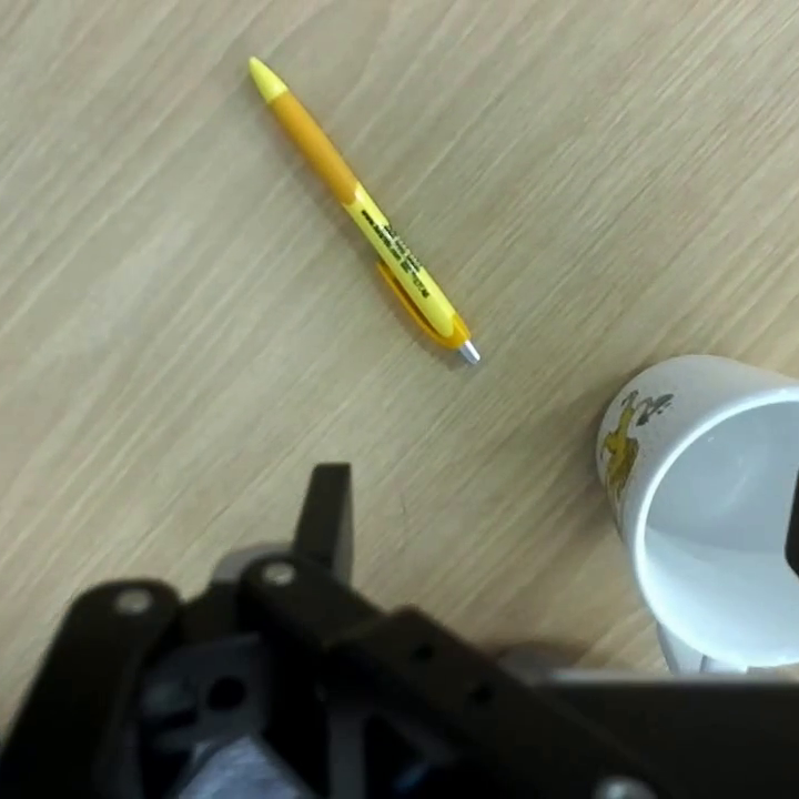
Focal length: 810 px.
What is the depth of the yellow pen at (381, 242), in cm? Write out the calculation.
Real size ≈ 13.5 cm
Endpoints: (248, 64), (471, 363)
Size in pixels = √((471 - 248)² + (363 - 64)²) = 373 px
Distance = focal length · real size / size in pixels = 810 · 13.5 / 373 = 29.3 cm
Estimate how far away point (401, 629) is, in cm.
9.5
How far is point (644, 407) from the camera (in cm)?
28.8
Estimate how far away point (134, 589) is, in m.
0.109
